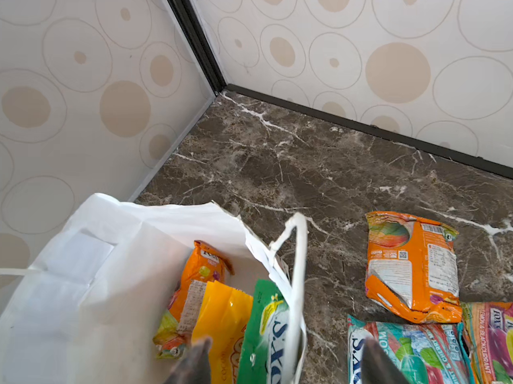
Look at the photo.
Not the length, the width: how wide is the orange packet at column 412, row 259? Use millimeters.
117mm
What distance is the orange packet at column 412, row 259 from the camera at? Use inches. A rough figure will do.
14in
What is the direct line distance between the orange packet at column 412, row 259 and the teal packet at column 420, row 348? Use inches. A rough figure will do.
4in
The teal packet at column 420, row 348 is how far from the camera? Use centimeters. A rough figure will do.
33cm
